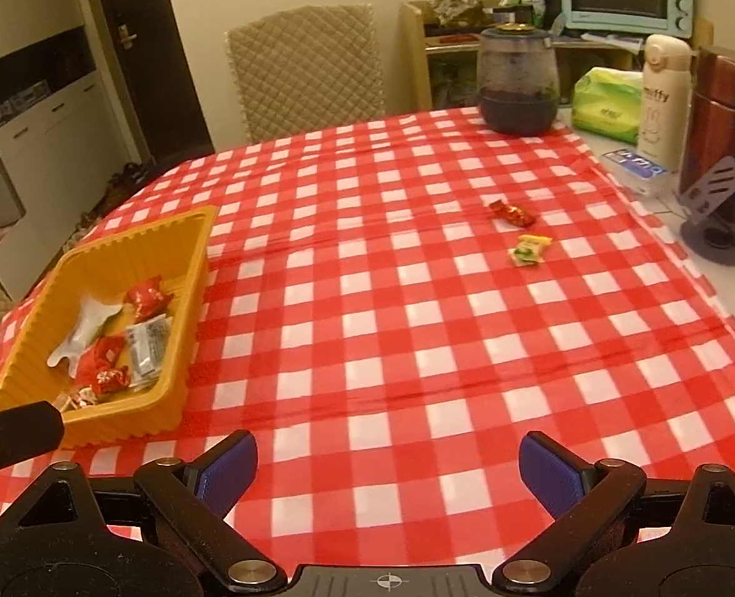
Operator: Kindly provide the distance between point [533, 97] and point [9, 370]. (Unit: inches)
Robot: 28.7 in
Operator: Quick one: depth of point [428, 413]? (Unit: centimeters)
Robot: 31.6 cm
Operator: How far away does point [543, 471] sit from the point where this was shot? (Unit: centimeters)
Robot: 10.8 cm
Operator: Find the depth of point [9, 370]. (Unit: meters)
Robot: 0.341 m
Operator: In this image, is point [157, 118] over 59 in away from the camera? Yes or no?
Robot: Yes
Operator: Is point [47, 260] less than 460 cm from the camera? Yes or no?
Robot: Yes
